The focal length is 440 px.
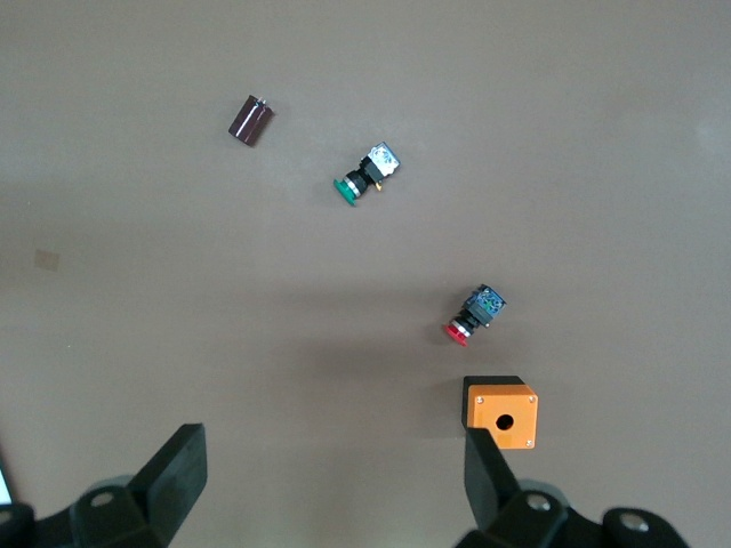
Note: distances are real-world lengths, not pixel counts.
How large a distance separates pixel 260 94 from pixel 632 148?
46.4 centimetres

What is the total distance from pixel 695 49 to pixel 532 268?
0.324 meters

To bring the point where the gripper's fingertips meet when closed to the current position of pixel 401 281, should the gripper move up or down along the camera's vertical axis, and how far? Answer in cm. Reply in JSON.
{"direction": "up", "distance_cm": 5.3}

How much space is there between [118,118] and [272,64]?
20.0 centimetres

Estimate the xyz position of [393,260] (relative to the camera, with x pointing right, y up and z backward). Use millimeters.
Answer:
(32, 19, -567)

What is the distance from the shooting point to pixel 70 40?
1.703ft

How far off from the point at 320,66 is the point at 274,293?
28.5cm

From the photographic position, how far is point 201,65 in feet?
1.724

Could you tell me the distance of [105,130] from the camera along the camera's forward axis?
536mm

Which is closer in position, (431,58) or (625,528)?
(625,528)

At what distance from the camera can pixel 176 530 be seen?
12.4 cm

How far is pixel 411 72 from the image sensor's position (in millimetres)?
529

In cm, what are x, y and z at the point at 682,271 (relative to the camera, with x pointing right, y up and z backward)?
(41.1, 0.6, -57.3)

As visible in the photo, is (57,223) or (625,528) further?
(57,223)

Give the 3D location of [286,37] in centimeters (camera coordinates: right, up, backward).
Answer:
(-9.8, 28.4, -52.1)

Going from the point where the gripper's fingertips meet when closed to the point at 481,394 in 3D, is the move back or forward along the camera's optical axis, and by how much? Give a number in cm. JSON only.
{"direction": "forward", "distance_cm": 37.6}

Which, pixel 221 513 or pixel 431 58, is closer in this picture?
pixel 431 58

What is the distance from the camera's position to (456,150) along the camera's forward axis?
1.789 feet

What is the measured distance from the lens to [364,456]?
61.0cm

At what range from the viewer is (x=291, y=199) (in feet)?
1.812

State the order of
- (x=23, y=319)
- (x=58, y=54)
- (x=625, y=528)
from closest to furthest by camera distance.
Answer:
(x=625, y=528), (x=58, y=54), (x=23, y=319)

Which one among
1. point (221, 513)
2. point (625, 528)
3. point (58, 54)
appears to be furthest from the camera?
point (221, 513)

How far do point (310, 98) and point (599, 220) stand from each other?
394mm

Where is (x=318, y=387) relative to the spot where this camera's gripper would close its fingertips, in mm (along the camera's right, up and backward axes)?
(-57, -90, -429)

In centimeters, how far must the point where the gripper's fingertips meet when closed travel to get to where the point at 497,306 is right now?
42.3

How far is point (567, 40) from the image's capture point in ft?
1.725

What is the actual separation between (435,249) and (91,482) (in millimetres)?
573
